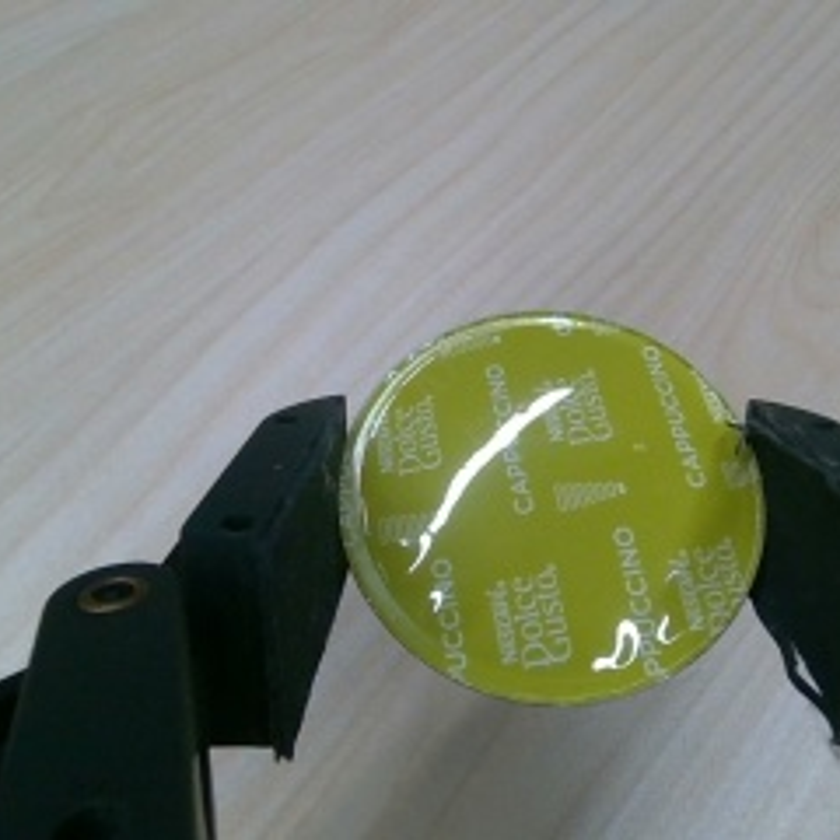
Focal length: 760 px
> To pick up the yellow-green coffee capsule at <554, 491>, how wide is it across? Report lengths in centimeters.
Approx. 4.7 centimeters
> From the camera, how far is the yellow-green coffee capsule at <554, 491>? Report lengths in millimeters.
Approx. 84 millimeters
